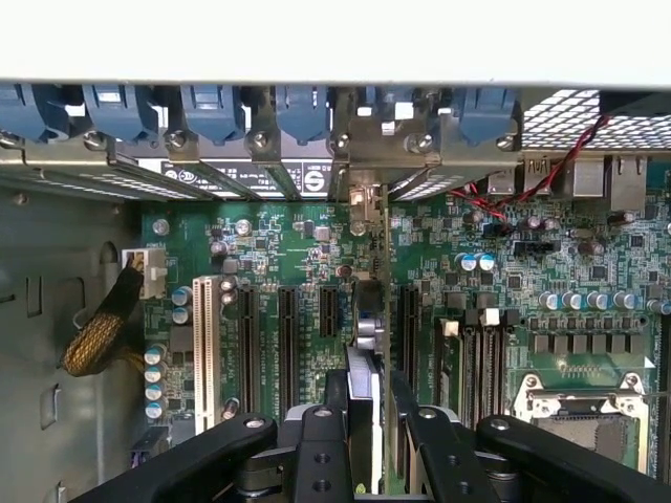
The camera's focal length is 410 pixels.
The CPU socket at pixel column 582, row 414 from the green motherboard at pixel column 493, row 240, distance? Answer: About 10.5 centimetres.
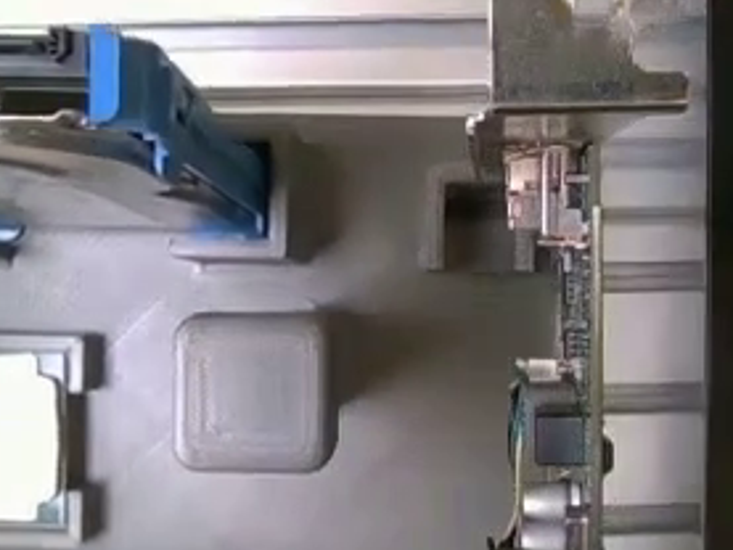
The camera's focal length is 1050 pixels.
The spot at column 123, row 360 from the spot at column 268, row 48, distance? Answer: About 10.7 centimetres.
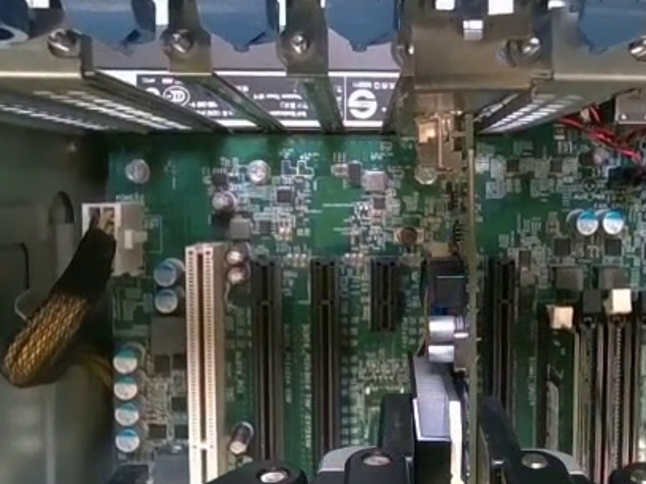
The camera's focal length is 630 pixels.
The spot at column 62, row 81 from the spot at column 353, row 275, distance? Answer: About 12.7 centimetres.
